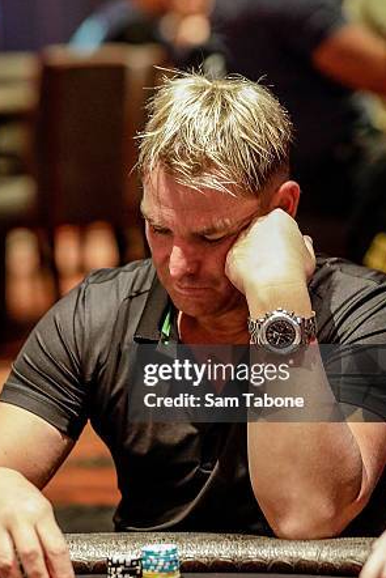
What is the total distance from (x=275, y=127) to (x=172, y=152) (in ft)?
0.48

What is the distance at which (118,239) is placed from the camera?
6.02 meters

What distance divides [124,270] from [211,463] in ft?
1.00

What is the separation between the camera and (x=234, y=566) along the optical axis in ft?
4.75

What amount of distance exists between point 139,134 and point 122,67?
374 cm

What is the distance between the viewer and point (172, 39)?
25.9 feet

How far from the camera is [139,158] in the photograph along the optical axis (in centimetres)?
176

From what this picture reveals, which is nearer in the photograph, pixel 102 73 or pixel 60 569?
pixel 60 569

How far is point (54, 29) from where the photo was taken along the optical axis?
10613 mm

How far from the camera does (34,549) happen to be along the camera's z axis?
138 cm

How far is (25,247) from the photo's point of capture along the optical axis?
28.2ft

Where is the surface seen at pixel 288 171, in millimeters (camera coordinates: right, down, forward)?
(120, -147, 1788)

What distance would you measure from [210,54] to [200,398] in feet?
6.69

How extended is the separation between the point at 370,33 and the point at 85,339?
2480 millimetres

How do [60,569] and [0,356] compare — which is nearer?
[60,569]

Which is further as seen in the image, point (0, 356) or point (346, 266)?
point (0, 356)

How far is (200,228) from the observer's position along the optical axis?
1684 millimetres

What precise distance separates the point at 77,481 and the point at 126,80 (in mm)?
2701

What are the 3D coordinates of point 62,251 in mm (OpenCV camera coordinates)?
(-710, -202, 7757)

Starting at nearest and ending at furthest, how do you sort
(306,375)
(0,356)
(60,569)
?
1. (60,569)
2. (306,375)
3. (0,356)

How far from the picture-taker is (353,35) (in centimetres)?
391

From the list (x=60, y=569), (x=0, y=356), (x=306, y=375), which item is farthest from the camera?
(x=0, y=356)

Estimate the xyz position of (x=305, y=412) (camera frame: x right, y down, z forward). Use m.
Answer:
(0.13, 0.14, 1.63)
